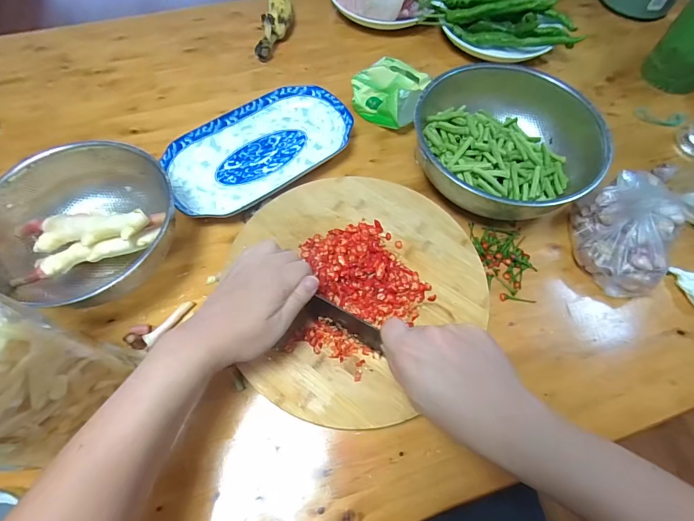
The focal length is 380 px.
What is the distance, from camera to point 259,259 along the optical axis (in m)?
0.39

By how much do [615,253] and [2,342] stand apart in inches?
23.95

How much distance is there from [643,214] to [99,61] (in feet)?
2.81

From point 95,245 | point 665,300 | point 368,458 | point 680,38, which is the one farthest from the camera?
point 680,38

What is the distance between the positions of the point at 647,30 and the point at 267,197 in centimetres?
82.1

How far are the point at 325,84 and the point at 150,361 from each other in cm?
52.2

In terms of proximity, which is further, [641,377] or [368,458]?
[641,377]

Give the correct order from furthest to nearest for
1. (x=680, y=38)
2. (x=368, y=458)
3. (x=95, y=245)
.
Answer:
(x=680, y=38) → (x=95, y=245) → (x=368, y=458)

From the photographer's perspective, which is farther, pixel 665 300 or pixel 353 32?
pixel 353 32

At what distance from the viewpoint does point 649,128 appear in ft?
1.96

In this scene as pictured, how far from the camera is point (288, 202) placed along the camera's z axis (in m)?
0.51

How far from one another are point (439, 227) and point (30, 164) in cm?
50.6

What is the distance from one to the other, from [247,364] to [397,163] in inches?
13.99

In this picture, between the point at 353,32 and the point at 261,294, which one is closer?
the point at 261,294

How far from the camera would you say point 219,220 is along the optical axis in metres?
0.52

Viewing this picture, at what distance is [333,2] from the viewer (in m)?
0.71

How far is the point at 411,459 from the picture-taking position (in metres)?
0.39

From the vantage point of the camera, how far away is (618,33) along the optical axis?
72.0 cm

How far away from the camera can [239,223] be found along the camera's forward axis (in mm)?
515

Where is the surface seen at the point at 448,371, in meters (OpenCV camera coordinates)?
(0.084, 0.093, 0.313)

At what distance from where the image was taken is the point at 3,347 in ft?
0.86

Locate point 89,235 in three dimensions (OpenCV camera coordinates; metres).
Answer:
(-0.292, -0.029, 0.426)

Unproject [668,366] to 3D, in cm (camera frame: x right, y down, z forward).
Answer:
(37.9, 12.5, 44.2)
